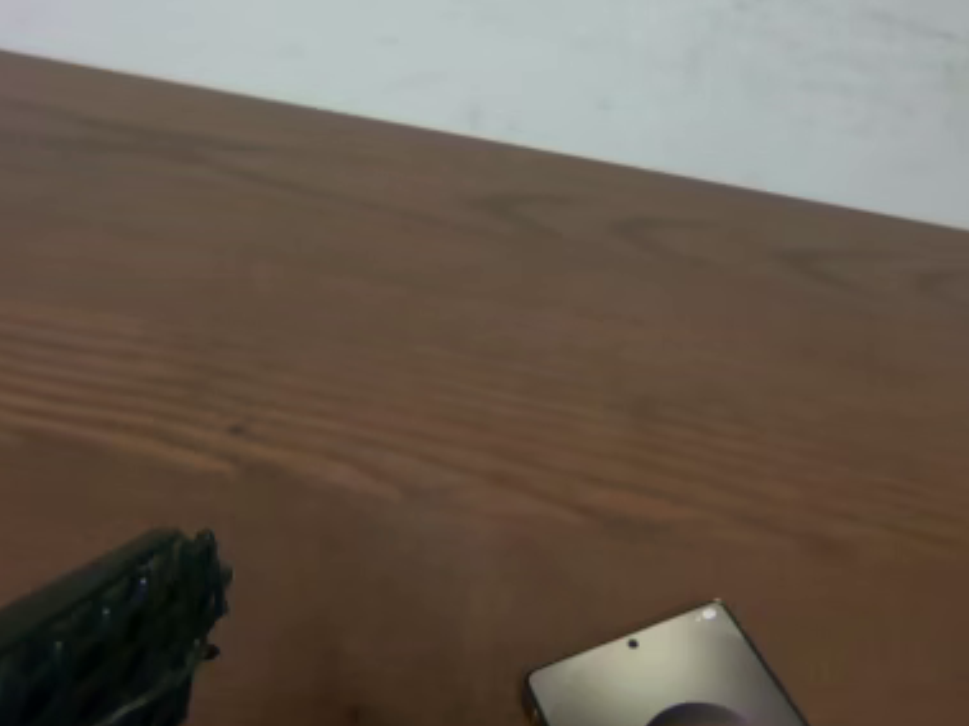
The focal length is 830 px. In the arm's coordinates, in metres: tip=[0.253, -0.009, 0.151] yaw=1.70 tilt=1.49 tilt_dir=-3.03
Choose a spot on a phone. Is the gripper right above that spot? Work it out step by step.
Phone: at (673, 683)
Spot straight below the gripper: below the picture
Error right in the picture ~ 0.054 m
Error up in the picture ~ 0.096 m
Picture right, in the arm's axes = (cos(yaw), sin(yaw)) = (cos(1.70), sin(1.70)) = (-0.129, 0.992)
Picture up, in the arm's axes = (-sin(yaw), cos(yaw)) = (-0.992, -0.129)
Move = error right * picture right + error up * picture up = 0.054 * (-0.129, 0.992) + 0.096 * (-0.992, -0.129) = (-0.102, 0.041) m
New position = tip + move = (0.253, -0.009) + (-0.102, 0.041) = (0.151, 0.032) m
Distance to move = sqrt((-0.102)**2 + 0.041**2) = 0.110 m
Lined up (within 0.02 m)? 0.110 >= 0.02, so no
